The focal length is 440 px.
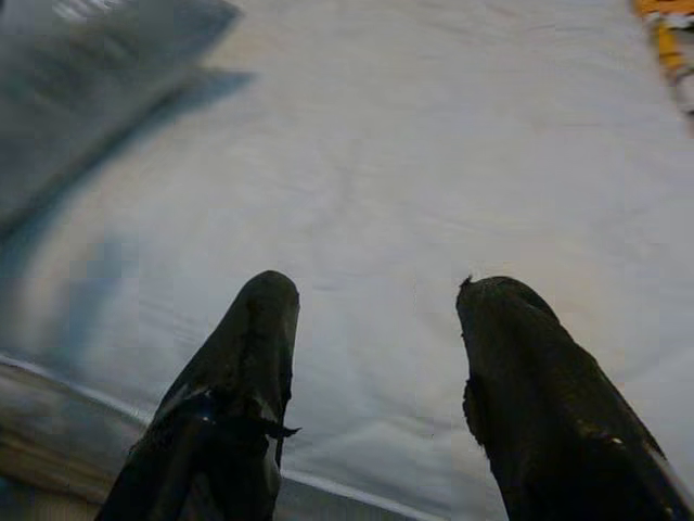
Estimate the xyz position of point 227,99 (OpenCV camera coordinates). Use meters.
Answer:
(-0.140, -0.182, 0.517)

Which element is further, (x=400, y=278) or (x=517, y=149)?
(x=517, y=149)

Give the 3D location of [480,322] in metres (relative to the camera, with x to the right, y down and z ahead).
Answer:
(0.028, 0.014, 0.090)

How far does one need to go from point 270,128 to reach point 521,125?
0.835 ft

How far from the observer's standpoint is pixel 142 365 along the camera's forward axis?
1.104 feet

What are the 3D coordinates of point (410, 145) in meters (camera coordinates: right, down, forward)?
(0.062, -0.104, 0.426)

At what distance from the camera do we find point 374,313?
308mm

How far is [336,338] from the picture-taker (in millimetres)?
304

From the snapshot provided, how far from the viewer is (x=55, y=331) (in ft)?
1.166

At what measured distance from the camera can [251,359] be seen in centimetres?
6.9

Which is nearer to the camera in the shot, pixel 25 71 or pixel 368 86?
pixel 25 71

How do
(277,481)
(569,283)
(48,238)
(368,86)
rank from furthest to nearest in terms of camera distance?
(368,86), (48,238), (569,283), (277,481)

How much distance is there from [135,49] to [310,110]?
0.178 m

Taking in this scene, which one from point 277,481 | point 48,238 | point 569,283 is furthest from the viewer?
point 48,238

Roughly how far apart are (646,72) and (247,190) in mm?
456

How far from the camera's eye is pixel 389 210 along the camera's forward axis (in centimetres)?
36.5

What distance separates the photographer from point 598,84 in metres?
0.479

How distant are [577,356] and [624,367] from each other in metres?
0.245

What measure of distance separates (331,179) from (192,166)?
137mm

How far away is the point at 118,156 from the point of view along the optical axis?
0.431m

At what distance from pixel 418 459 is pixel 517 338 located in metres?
0.236

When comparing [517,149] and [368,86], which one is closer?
[517,149]

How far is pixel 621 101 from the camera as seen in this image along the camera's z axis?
44.9 cm
